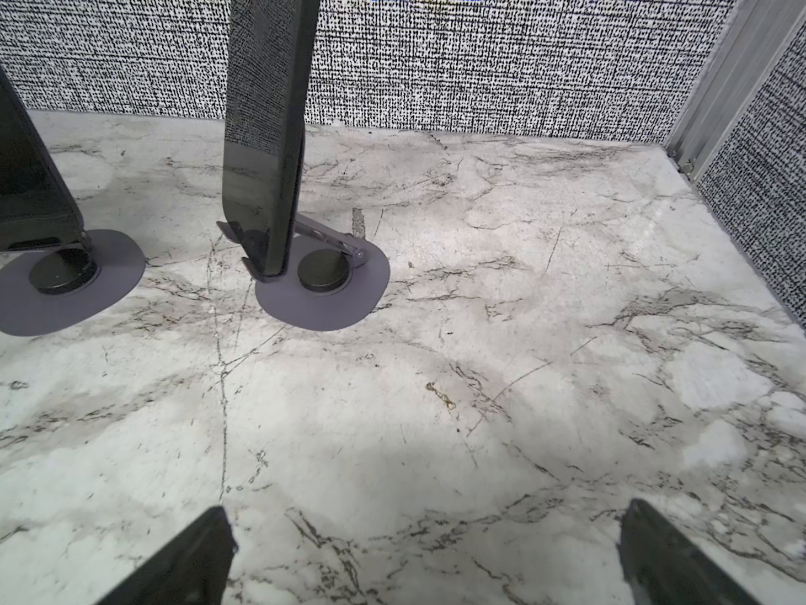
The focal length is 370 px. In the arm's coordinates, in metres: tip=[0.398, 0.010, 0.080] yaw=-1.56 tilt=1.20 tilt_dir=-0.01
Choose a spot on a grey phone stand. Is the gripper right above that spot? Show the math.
Grey phone stand: at (323, 307)
Where the gripper would land: (403, 579)
Error right in the image ~ -0.050 m
Error up in the image ~ 0.132 m
Image right, in the arm's axes = (cos(yaw), sin(yaw)) = (cos(-1.56), sin(-1.56)) = (0.011, -1.000)
Image up, in the arm's axes = (-sin(yaw), cos(yaw)) = (1.000, 0.011)
Move = error right * image right + error up * image up = -0.050 * (0.011, -1.000) + 0.132 * (1.000, 0.011) = (0.131, 0.051) m
Target = tip + move = (0.398, 0.010) + (0.131, 0.051) = (0.529, 0.061) m
Distance to move = sqrt(0.131**2 + 0.051**2) = 0.141 m
Lined up (within 0.02 m)? 0.141 >= 0.02, so no
